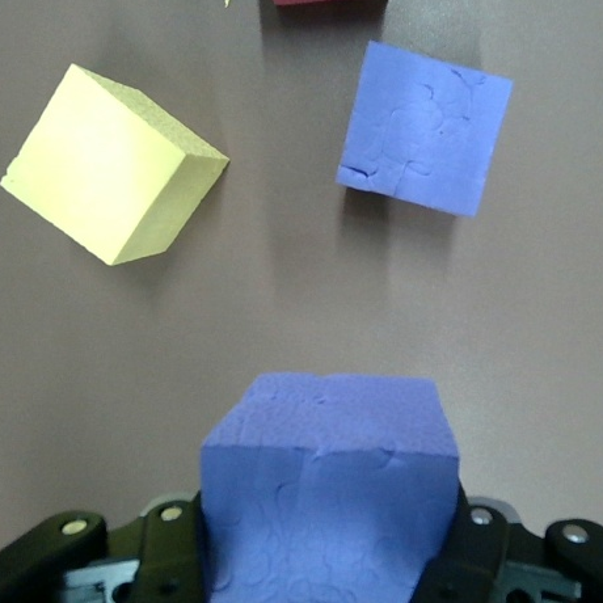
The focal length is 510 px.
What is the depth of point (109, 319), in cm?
29.2
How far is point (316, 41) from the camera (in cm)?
26.2
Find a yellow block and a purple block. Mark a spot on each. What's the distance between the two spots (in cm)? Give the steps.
Yellow block: pixel (108, 167), depth: about 21.8 cm
Purple block: pixel (332, 471), depth: about 11.0 cm
Offset across the image: about 14.1 cm
Depth offset = 21.8 - 11.0 = 10.8 cm
Straight-line distance = sqrt(offset across the image^2 + depth offset^2) = sqrt(14.1^2 + 10.8^2) = 17.8 cm
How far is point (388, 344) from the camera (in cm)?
29.1
